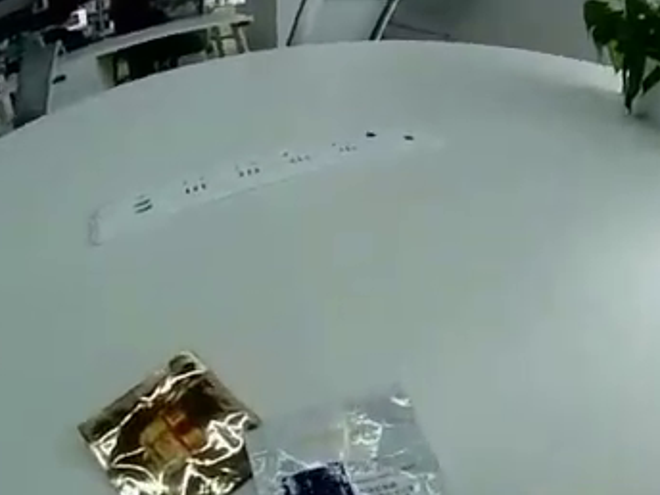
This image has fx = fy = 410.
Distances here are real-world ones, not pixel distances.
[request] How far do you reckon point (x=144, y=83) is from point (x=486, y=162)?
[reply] 24.5 inches.
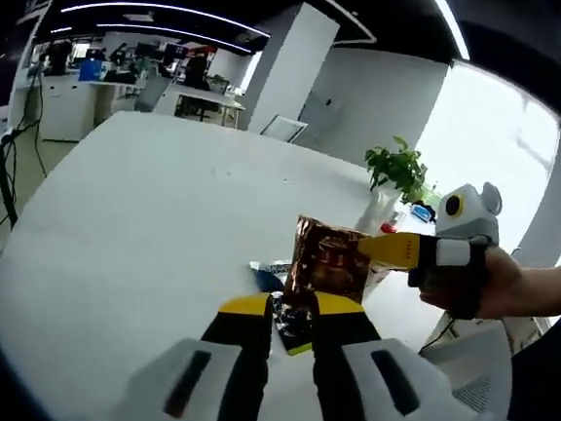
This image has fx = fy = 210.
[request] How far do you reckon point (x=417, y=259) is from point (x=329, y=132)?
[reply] 130.4 inches.
